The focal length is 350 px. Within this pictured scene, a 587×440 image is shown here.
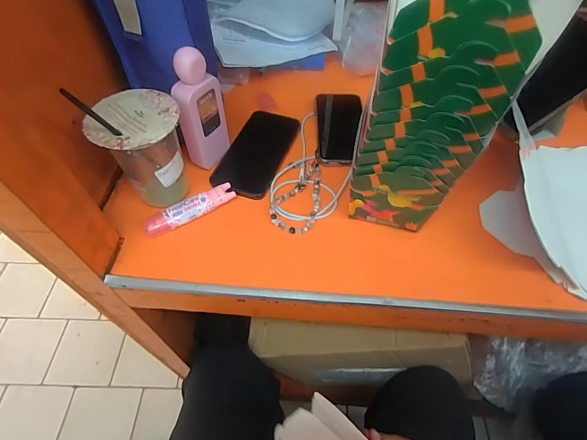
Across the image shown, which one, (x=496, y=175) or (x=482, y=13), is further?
(x=496, y=175)

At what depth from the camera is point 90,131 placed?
35.1cm

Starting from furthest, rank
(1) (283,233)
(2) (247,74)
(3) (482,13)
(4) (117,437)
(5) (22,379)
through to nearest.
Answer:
(5) (22,379), (4) (117,437), (2) (247,74), (1) (283,233), (3) (482,13)

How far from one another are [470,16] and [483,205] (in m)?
0.29

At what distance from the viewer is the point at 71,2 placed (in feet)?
1.21

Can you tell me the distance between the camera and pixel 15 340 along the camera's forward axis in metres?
1.18

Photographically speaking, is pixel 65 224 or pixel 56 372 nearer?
pixel 65 224

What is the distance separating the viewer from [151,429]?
3.418 ft

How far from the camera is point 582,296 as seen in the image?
0.37 m

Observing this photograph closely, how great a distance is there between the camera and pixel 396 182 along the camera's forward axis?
1.128 ft

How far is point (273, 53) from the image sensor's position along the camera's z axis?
0.59m

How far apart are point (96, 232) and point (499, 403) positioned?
36.90 inches

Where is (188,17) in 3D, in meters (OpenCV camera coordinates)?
(-0.112, -0.217, 0.378)

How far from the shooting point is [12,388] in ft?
3.60

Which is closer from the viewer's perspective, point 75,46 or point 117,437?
point 75,46

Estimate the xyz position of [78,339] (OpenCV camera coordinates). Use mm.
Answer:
(-705, 393, 1174)

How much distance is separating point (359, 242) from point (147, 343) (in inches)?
16.24

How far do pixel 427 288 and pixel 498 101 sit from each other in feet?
0.72

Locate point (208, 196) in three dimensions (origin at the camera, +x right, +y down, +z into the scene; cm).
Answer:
(-10.4, -3.0, 43.4)

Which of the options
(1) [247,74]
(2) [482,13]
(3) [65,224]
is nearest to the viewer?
(2) [482,13]

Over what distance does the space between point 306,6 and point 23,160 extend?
55.8 centimetres

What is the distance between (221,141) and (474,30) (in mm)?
337

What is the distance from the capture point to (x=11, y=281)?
49.64 inches
